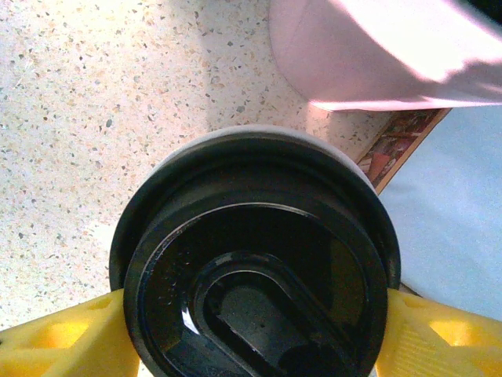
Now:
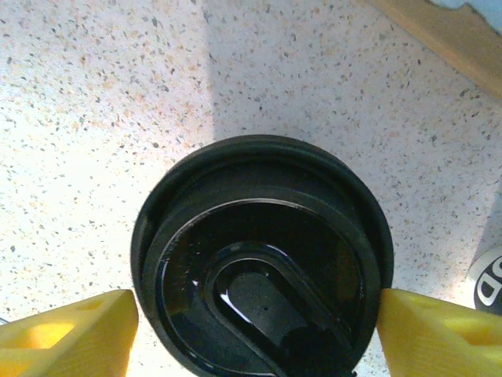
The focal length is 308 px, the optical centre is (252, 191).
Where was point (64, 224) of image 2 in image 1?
out of view
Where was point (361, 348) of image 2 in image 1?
on the gripper
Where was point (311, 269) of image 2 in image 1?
on the gripper
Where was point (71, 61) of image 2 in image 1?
hidden
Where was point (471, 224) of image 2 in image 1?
out of view
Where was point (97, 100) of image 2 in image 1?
hidden
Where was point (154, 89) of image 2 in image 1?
hidden
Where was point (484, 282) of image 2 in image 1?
out of view
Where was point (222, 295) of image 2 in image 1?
moved
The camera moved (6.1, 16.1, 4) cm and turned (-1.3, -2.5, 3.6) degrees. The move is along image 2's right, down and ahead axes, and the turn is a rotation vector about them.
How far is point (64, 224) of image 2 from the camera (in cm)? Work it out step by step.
In image 1: out of view, so can't triangulate
Depth ≈ 22.0 cm
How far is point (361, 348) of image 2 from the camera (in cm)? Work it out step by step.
In image 1: it moves with the camera, so can't triangulate
Depth ≈ 8.2 cm
